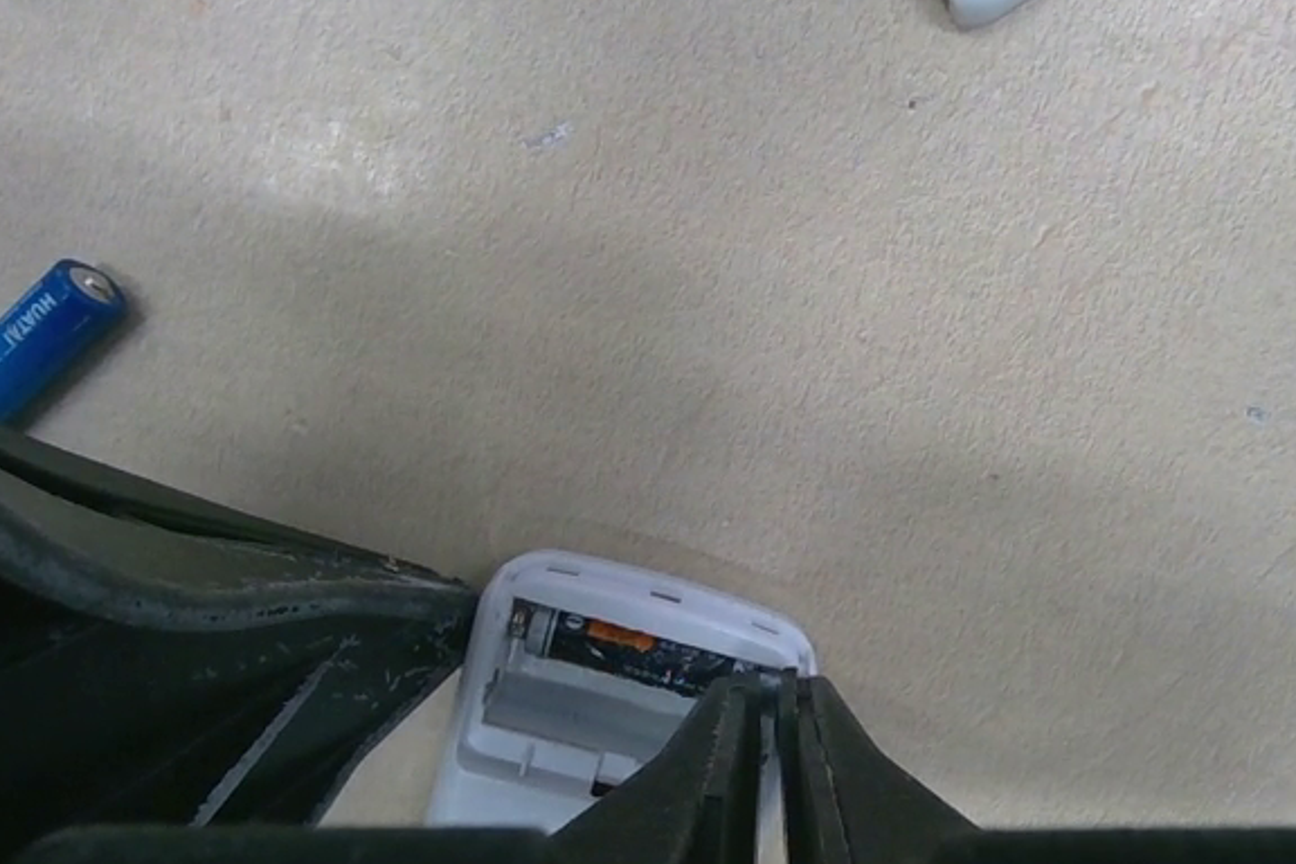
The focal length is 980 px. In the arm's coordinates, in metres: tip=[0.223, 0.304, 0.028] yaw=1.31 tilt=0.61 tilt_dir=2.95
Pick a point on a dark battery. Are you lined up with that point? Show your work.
Dark battery: at (597, 637)
Going straight down, the gripper lands at: (770, 688)
Gap right in the image ~ -0.027 m
Gap up in the image ~ 0.006 m
Image right, in the arm's axes = (cos(yaw), sin(yaw)) = (cos(1.31), sin(1.31)) = (0.258, 0.966)
Image up, in the arm's axes = (-sin(yaw), cos(yaw)) = (-0.966, 0.258)
Move = gap right * image right + gap up * image up = -0.027 * (0.258, 0.966) + 0.006 * (-0.966, 0.258) = (-0.013, -0.025) m
New position = tip + move = (0.223, 0.304) + (-0.013, -0.025) = (0.210, 0.279) m
Length of the move = sqrt((-0.013)**2 + (-0.025)**2) = 0.028 m
Lined up (within 0.02 m)? 0.028 >= 0.02, so no
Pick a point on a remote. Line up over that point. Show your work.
Remote: at (527, 750)
Going straight down, the gripper lands at: (770, 688)
Gap right in the image ~ -0.038 m
Gap up in the image ~ -0.012 m
Image right, in the arm's axes = (cos(yaw), sin(yaw)) = (cos(1.31), sin(1.31)) = (0.258, 0.966)
Image up, in the arm's axes = (-sin(yaw), cos(yaw)) = (-0.966, 0.258)
Move = gap right * image right + gap up * image up = -0.038 * (0.258, 0.966) + (-0.012) * (-0.966, 0.258) = (0.002, -0.040) m
New position = tip + move = (0.223, 0.304) + (0.002, -0.040) = (0.225, 0.264) m
Length of the move = sqrt(0.002**2 + (-0.040)**2) = 0.040 m
Lined up before the move (within 0.02 m)? 0.040 >= 0.02, so no
